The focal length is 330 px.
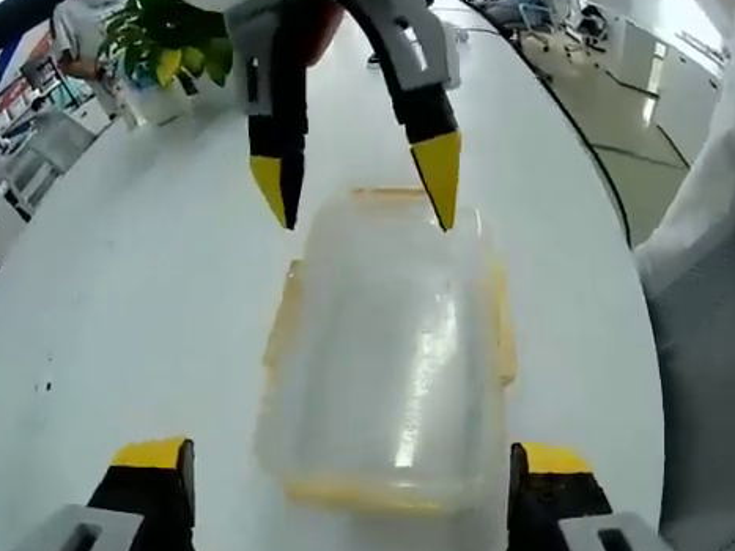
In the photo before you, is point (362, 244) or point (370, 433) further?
point (362, 244)

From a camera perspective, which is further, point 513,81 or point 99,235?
point 513,81

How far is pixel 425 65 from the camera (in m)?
0.118

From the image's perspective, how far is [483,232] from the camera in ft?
0.893

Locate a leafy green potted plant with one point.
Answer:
(164,41)

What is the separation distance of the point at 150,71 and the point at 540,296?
0.764m

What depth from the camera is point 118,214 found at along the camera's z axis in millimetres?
400

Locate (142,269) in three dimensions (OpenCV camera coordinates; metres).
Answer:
(-0.251, -0.009, 0.312)

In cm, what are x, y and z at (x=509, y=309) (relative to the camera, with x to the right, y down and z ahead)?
(10.3, 2.4, 22.7)

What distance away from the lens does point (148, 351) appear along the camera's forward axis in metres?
0.247

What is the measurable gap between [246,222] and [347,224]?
0.108 meters

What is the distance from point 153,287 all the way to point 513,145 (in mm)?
427

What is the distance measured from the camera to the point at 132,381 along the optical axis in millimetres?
230

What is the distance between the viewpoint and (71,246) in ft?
1.280

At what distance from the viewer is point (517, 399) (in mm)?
188

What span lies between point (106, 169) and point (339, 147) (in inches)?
22.53

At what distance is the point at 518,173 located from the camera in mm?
312

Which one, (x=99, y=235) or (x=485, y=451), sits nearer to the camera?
(x=485, y=451)
